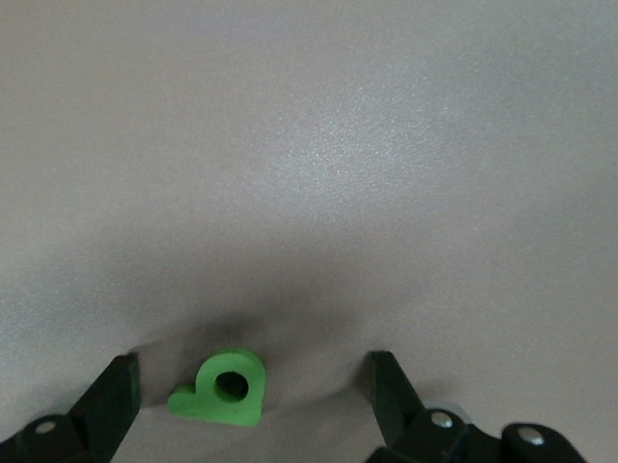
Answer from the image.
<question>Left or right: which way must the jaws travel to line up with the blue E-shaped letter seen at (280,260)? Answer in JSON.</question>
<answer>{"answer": null}</answer>
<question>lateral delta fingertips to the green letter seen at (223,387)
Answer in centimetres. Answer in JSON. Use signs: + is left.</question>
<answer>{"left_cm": 1.1}</answer>
